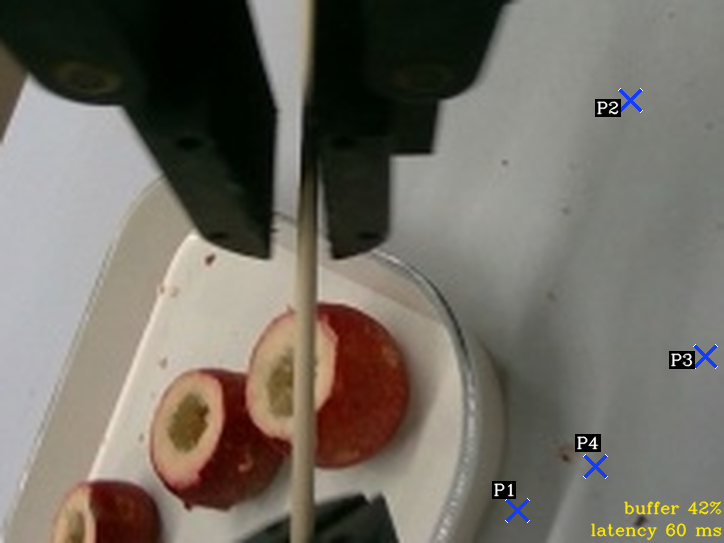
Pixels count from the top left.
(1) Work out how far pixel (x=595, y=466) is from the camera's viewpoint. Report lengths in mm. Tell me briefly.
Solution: 116 mm.
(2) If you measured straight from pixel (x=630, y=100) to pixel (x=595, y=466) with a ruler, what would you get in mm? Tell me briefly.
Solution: Around 61 mm, point to point.
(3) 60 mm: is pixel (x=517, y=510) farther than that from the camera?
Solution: yes
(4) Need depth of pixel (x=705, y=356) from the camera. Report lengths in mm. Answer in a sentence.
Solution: The camera is 107 mm from pixel (x=705, y=356).
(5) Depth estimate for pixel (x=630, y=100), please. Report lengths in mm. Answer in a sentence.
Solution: The camera is 127 mm from pixel (x=630, y=100).
